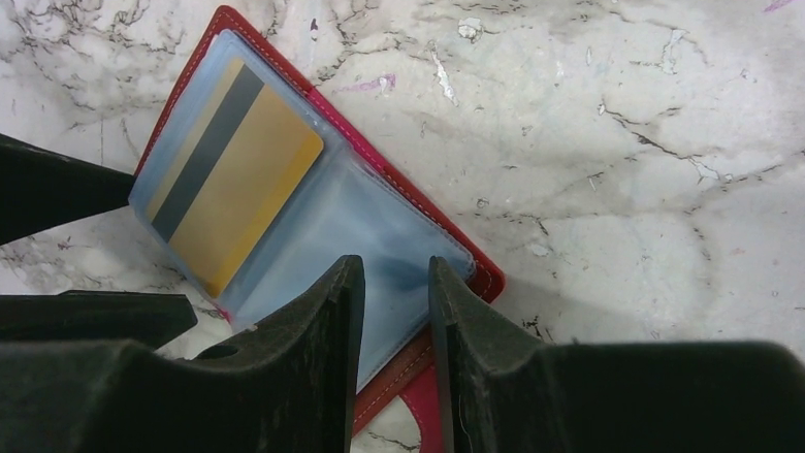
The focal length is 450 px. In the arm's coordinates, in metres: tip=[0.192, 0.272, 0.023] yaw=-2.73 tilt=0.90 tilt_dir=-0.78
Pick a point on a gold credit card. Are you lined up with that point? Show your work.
Gold credit card: pixel (252, 148)
Spot straight below the gripper: (407, 262)
Offset right in the image ~ -0.065 m
Offset up in the image ~ 0.043 m
Image right, in the arm's axes = (cos(yaw), sin(yaw)) = (cos(-2.73), sin(-2.73)) = (-0.916, -0.400)
Image up, in the arm's axes = (-sin(yaw), cos(yaw)) = (0.400, -0.916)
Move = offset right * image right + offset up * image up = -0.065 * (-0.916, -0.400) + 0.043 * (0.400, -0.916) = (0.077, -0.013) m
New position = tip + move = (0.192, 0.272) + (0.077, -0.013) = (0.269, 0.259) m
Distance to move = sqrt(0.077**2 + (-0.013)**2) = 0.078 m
Lined up (within 0.02 m)? 0.078 >= 0.02, so no
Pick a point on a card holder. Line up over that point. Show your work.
Card holder: pixel (352, 209)
Spot straight below the gripper: (407, 262)
Offset right in the image ~ -0.022 m
Offset up in the image ~ 0.018 m
Image right, in the arm's axes = (cos(yaw), sin(yaw)) = (cos(-2.73), sin(-2.73)) = (-0.916, -0.400)
Image up, in the arm's axes = (-sin(yaw), cos(yaw)) = (0.400, -0.916)
Move = offset right * image right + offset up * image up = -0.022 * (-0.916, -0.400) + 0.018 * (0.400, -0.916) = (0.027, -0.008) m
New position = tip + move = (0.192, 0.272) + (0.027, -0.008) = (0.219, 0.264) m
Distance to move = sqrt(0.027**2 + (-0.008)**2) = 0.028 m
Already lined up (within 0.02 m)? 0.028 >= 0.02, so no
